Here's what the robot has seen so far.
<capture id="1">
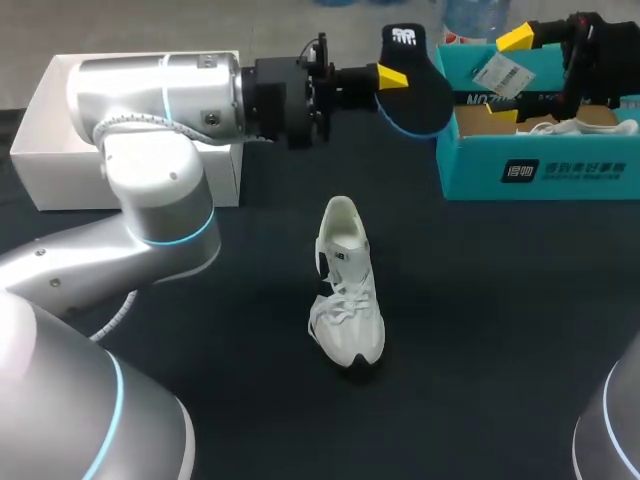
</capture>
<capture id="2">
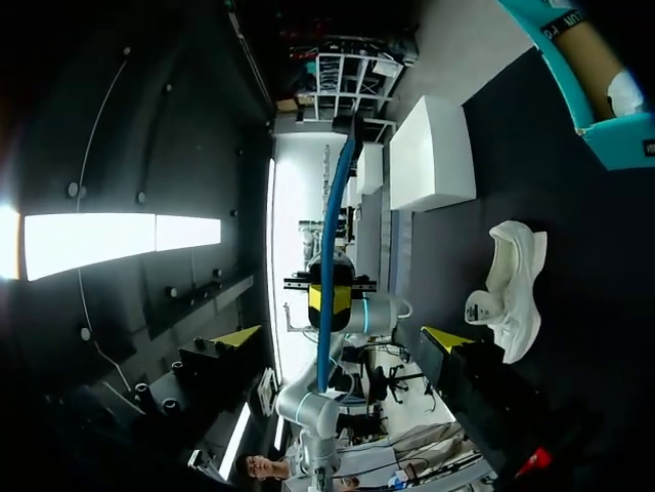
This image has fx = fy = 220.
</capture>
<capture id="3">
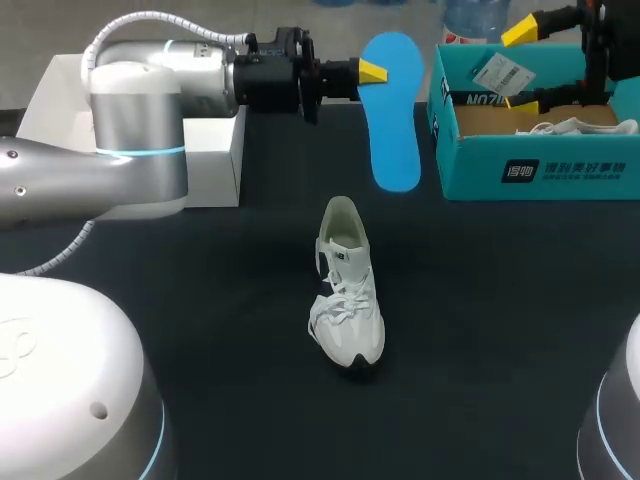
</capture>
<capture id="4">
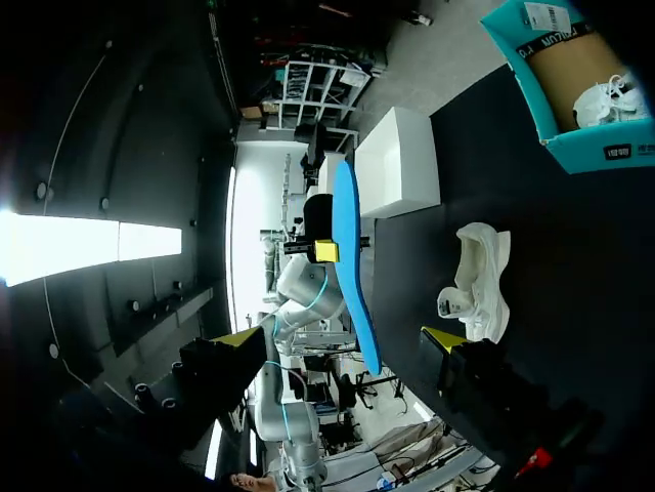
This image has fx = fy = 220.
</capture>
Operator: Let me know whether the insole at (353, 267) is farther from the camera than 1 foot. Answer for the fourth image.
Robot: Nope.
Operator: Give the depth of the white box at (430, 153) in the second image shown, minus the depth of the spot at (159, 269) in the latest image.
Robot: -6.9 feet.
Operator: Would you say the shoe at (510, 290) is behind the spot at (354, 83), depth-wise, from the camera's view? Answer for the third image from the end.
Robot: Nope.
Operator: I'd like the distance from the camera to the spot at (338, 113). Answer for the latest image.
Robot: 13.8 feet.
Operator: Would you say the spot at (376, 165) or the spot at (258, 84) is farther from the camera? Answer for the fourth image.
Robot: The spot at (258, 84).
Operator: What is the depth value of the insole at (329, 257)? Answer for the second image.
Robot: 0.6 feet.
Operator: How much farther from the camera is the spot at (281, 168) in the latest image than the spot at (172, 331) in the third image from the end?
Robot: 9.4 feet.
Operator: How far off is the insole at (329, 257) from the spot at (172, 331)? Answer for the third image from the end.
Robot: 8.8 feet.
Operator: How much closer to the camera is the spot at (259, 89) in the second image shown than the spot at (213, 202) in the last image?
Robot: 3.0 feet.
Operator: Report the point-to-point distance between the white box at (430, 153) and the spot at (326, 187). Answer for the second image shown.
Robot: 12.1 feet.
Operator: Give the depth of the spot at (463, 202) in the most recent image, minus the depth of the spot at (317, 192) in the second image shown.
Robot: -14.2 feet.
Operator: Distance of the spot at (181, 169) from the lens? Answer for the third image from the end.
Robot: 7.7 feet.
